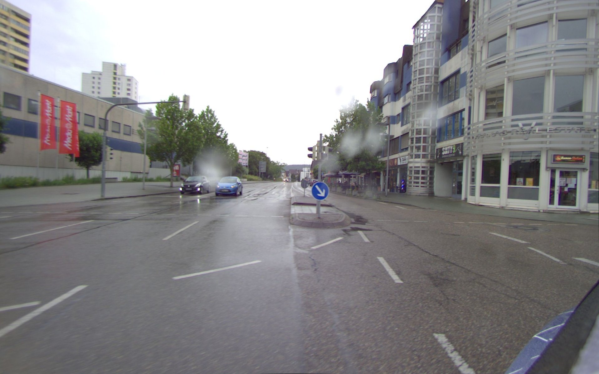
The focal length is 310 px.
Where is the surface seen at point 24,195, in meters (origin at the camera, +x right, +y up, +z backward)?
(-16.52, -0.70, -18.89)

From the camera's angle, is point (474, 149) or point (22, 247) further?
point (474, 149)

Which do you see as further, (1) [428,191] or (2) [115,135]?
(2) [115,135]

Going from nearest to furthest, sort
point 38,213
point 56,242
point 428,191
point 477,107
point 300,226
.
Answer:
point 56,242 < point 300,226 < point 38,213 < point 477,107 < point 428,191

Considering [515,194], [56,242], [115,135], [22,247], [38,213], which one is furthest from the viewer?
[115,135]

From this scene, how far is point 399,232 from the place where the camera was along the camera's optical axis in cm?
893

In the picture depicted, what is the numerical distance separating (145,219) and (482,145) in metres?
19.6

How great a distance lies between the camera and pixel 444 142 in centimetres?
2768

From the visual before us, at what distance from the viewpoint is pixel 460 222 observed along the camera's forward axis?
1123 centimetres

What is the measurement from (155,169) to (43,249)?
51617 millimetres

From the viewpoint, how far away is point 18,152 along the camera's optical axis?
3232cm

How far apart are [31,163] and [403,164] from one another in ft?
138

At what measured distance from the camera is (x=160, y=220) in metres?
10.1

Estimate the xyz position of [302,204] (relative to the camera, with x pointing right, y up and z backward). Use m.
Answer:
(0.38, -1.12, -16.81)

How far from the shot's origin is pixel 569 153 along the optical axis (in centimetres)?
1630

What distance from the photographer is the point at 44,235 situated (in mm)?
7414

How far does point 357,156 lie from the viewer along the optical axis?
102 ft

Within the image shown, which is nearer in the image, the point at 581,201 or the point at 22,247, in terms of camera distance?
the point at 22,247

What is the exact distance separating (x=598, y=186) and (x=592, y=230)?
9.00 metres

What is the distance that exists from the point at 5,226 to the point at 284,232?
7.90 meters

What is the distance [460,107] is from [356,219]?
62.6 feet

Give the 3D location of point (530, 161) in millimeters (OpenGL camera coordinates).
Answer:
(15928, 1401, -20988)

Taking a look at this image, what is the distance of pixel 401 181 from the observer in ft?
127
